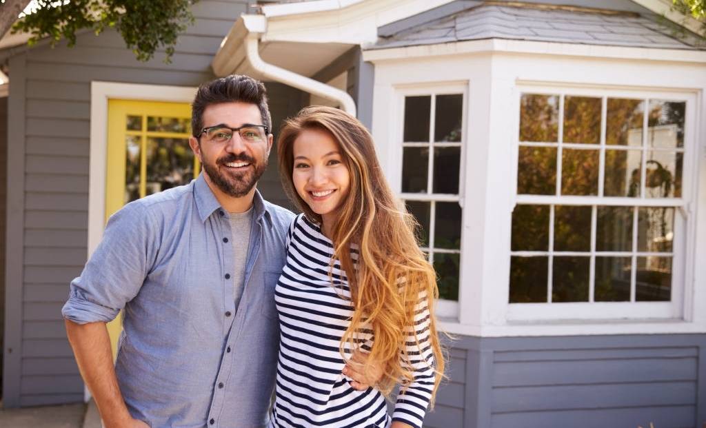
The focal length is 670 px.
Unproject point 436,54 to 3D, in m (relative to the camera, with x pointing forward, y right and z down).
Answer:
(3.90, 0.48, -0.93)

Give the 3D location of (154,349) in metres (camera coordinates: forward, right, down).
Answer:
(1.93, -0.57, 0.39)

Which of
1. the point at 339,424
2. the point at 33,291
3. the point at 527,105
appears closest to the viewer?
the point at 339,424

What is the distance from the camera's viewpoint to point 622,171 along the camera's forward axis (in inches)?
164

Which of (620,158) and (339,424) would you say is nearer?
(339,424)

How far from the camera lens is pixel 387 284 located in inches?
70.6

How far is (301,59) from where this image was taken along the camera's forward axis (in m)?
4.52

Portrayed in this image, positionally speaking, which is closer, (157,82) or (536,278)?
(536,278)

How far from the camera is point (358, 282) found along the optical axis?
182 centimetres

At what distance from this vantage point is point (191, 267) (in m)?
1.92

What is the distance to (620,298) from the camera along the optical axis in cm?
423

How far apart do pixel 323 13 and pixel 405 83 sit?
63 centimetres

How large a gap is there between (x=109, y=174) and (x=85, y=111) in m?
0.51

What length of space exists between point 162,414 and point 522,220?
107 inches

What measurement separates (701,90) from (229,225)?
3.33 metres

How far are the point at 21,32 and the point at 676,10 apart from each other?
4.33 meters

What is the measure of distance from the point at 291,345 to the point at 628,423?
120 inches

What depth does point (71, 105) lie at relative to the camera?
16.7 ft

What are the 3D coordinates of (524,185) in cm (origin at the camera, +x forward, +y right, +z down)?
(405, 103, -17)

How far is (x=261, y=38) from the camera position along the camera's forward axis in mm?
3869

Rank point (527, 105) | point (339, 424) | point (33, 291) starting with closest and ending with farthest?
1. point (339, 424)
2. point (527, 105)
3. point (33, 291)

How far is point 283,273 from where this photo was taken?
200cm

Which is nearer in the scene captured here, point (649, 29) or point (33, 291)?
point (649, 29)
